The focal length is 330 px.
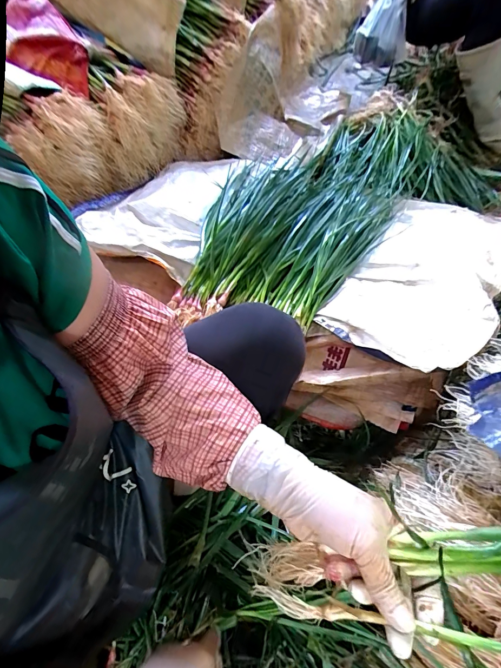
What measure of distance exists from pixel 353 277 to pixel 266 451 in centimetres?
55.6

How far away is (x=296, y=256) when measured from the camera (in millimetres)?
775

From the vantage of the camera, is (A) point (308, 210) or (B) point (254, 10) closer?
(A) point (308, 210)

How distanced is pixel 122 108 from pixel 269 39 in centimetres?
50.5

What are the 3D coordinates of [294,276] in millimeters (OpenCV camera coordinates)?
(90, -121, 758)

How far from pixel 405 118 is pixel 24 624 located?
1352 mm

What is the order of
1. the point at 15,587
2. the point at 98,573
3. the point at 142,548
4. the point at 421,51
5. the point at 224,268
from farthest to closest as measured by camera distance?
the point at 421,51 > the point at 224,268 > the point at 142,548 > the point at 98,573 > the point at 15,587

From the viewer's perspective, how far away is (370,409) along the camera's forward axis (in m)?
0.601

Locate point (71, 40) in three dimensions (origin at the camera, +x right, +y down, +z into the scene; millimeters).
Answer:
(-479, -767, 914)

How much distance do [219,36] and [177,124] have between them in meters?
0.249

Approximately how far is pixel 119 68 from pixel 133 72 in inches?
1.69

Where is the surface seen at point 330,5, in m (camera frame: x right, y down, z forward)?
(0.282, -1.194, 1.378)

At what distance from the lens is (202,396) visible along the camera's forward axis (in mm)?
326

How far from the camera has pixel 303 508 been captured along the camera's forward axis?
0.880 feet

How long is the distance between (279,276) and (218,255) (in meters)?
0.145

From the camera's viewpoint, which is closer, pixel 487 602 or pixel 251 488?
pixel 251 488

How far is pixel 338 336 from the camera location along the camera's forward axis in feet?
2.065

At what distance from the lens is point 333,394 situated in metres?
0.637

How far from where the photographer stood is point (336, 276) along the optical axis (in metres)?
0.740

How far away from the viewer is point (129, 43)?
1.022m

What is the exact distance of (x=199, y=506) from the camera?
1.867 feet

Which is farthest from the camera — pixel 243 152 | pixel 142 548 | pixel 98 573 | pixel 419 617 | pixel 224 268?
pixel 243 152

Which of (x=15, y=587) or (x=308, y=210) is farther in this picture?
(x=308, y=210)
